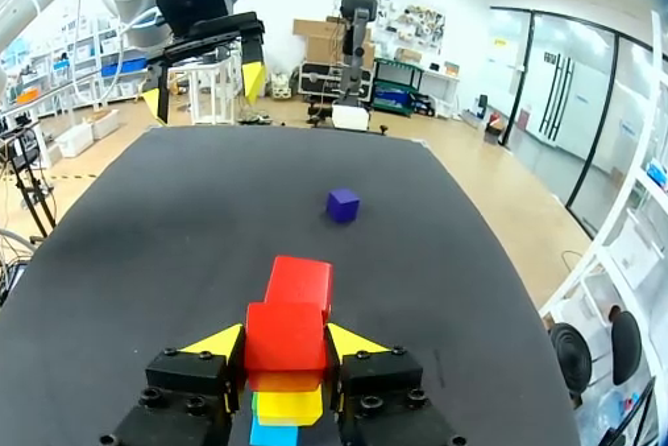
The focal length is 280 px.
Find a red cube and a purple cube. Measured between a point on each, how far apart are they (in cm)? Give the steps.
Red cube: at (283, 334), depth ≈ 9.9 cm
Purple cube: at (343, 202), depth ≈ 34.2 cm
Difference across the image ≈ 9.5 cm
Depth difference = 34.2 - 9.9 = 24.3 cm
Straight-line distance = √(difference across the image² + depth difference²) = √(9.5² + 24.3²) = 26.1 cm
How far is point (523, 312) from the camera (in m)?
0.248
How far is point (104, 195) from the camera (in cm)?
37.2
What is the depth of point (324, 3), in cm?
296.5
